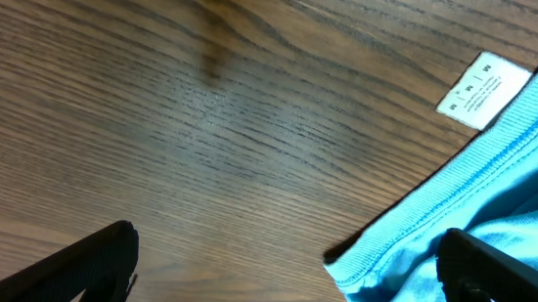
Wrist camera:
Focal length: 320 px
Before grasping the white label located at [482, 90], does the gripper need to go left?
No
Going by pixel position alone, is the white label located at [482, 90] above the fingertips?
Yes
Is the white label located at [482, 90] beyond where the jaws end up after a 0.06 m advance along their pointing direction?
No
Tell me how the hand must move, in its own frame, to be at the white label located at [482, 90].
0.073 m right / 0.033 m up / 0.041 m forward
